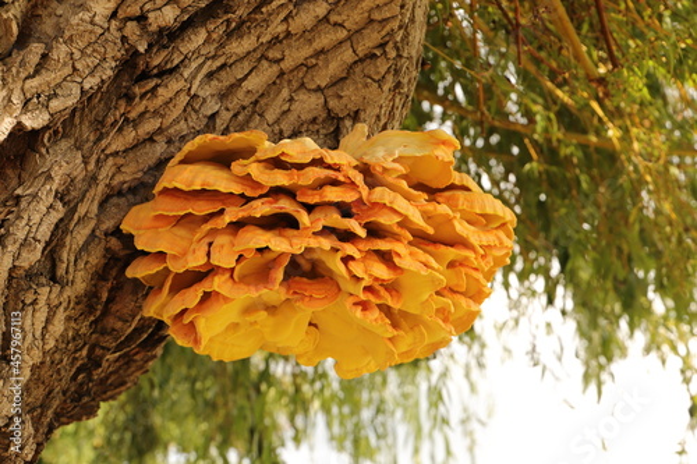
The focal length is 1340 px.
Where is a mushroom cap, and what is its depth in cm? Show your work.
Pixel: (319, 247)
Opposite edges: (138, 247), (512, 247)
Apparent span = 512 - 138 = 374 px
Actual span ≈ 40.0 cm
Depth = focal length * actual span / apparent span = 1340 * 40.0 / 374 = 143.3 cm
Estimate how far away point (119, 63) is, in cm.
147.6
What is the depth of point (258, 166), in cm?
140.1
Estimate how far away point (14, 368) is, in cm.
151.1
